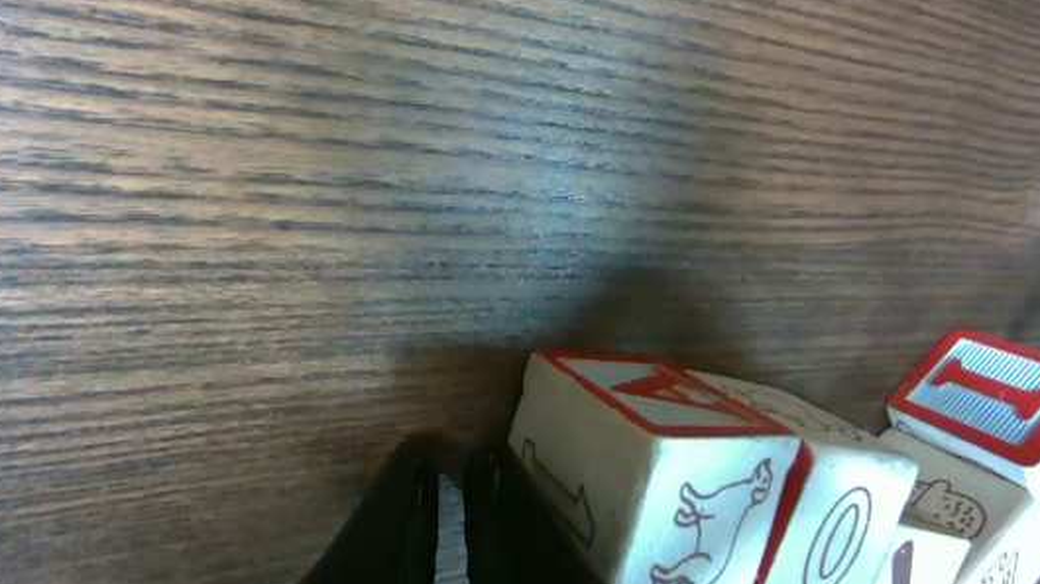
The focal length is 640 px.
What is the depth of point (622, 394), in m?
0.09
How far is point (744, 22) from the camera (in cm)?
10.6
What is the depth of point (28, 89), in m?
0.07
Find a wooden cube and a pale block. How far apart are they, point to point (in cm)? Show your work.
Wooden cube: pixel (966, 500), depth ≈ 13.0 cm
Pale block: pixel (657, 459), depth ≈ 7.6 cm
Difference in the image plane ≈ 8.5 cm
Depth difference = 13.0 − 7.6 = 5.4 cm
Distance = √(difference in the image plane² + depth difference²) = √(8.5² + 5.4²) = 10.1 cm
